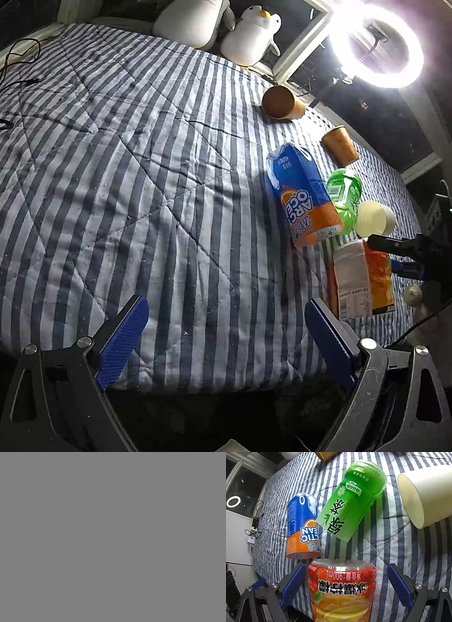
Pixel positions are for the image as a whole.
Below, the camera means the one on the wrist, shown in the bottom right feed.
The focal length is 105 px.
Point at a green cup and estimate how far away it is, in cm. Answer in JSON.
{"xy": [350, 501], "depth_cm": 12.9}
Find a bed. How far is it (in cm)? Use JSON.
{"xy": [421, 569], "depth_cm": 11.7}
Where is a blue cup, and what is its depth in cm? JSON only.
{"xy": [302, 527], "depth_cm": 16.4}
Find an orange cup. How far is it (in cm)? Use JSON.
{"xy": [341, 596], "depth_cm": 8.9}
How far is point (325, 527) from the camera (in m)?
0.135
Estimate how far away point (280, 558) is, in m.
0.269
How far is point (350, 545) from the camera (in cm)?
17.6
